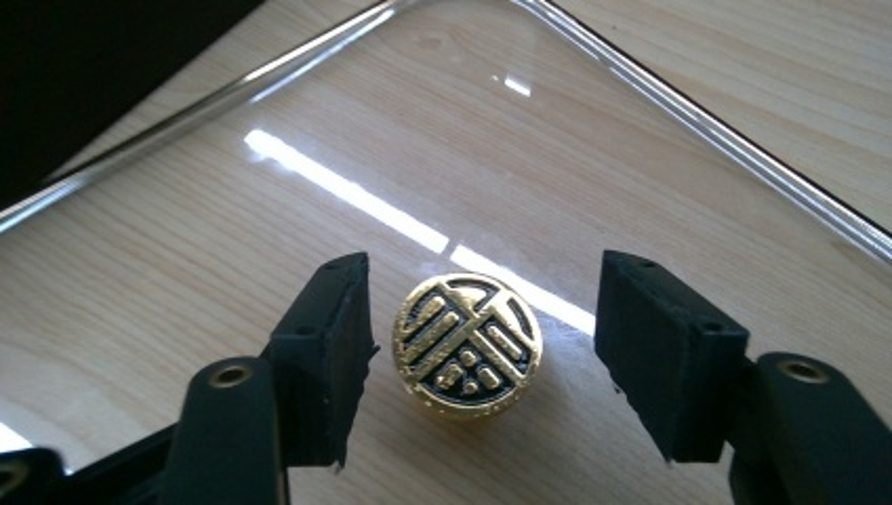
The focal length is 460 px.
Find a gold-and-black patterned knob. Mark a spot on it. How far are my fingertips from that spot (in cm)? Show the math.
Where the fingertips would meet: at (481, 279), depth ~ 11.2 cm
Gold-and-black patterned knob: at (465, 331), depth ~ 12.2 cm
Forward = object depth - fingertip depth = 12.2 - 11.2 = 1.0 cm
Right of the fingertips ~ -0.3 cm
Down from the fingertips ~ 1.5 cm
Total distance = sqrt(forward**2 + right**2 + down**2) = sqrt(1.0**2 + (-0.3)**2 + 1.5**2) = 1.8 cm
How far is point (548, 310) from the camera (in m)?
0.135
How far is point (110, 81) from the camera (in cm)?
15.2
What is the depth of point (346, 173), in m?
0.155
